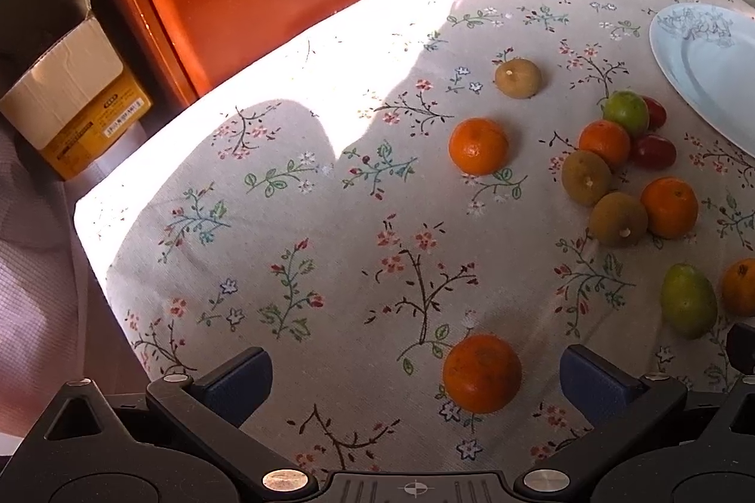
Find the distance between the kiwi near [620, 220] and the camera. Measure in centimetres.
19.7 cm
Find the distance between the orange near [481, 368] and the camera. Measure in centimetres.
16.1 cm
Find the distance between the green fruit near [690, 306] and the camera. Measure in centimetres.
17.0 cm
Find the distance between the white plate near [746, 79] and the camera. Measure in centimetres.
26.9 cm
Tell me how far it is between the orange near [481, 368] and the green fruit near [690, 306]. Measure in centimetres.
9.9 cm
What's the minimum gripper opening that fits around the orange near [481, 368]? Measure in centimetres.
3.0 cm
